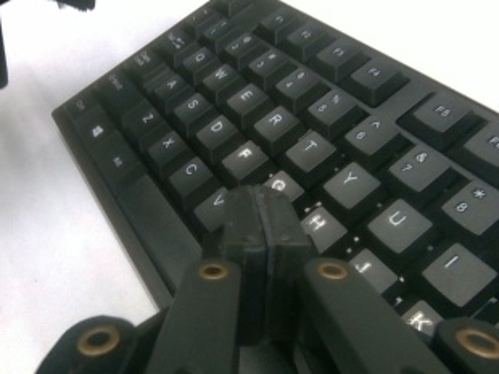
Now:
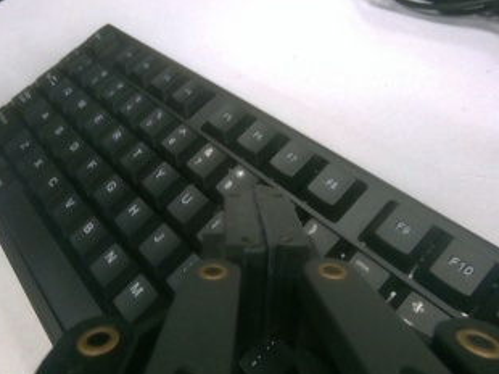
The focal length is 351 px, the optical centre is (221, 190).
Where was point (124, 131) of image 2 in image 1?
[287, 114]
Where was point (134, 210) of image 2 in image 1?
[317, 222]
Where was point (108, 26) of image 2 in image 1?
out of view
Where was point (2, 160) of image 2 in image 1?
[118, 133]
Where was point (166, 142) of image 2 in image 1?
[353, 135]
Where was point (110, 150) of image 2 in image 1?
[269, 137]
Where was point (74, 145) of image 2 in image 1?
[217, 125]
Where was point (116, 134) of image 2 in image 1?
[275, 117]
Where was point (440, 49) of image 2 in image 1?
out of view
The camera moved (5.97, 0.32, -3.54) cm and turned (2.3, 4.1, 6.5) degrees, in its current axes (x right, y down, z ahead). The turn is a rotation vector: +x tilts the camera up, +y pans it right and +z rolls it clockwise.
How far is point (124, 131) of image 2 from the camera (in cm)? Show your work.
In image 1: (287, 114)
Lens distortion: small
Corrected for the turn = (287, 114) rotated by (-2.3, -4.1, -6.5) degrees = (253, 124)
Parallax in x = 253 - 124 = 129 px
Pixels from centre = 253 - 221 = 32 px
Depth = (focal length * move right - pixels from centre * move ahead) / parallax = (351 * 5.97 - 32 * (-3.54)) / 129 = (2095.47 - (-113.28)) / 129 = 2208.75 / 129 = 17.1 cm
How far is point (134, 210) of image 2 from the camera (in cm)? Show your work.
In image 1: (317, 222)
Lens distortion: small
Corrected for the turn = (317, 222) rotated by (-2.3, -4.1, -6.5) degrees = (295, 226)
Parallax in x = 295 - 134 = 161 px
Pixels from centre = 295 - 221 = 74 px
Depth = (focal length * move right - pixels from centre * move ahead) / parallax = (351 * 5.97 - 74 * (-3.54)) / 161 = (2095.47 - (-261.96)) / 161 = 2357.43 / 161 = 14.6 cm
